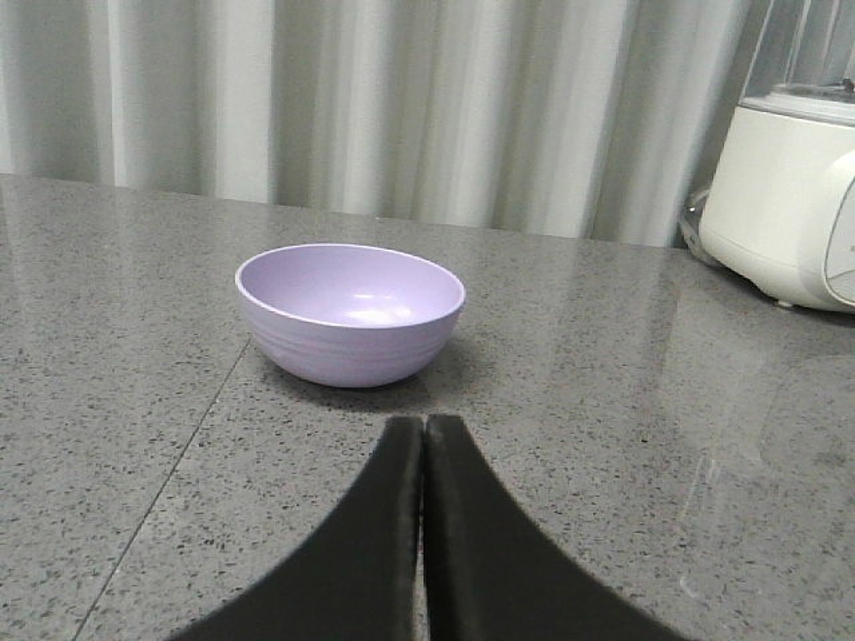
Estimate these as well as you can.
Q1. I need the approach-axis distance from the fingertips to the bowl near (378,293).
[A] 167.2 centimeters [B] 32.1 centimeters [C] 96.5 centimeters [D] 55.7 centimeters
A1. [B]

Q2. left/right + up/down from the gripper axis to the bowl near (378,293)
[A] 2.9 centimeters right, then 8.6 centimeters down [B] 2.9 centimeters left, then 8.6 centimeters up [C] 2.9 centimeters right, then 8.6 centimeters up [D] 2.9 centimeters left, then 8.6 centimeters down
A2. [D]

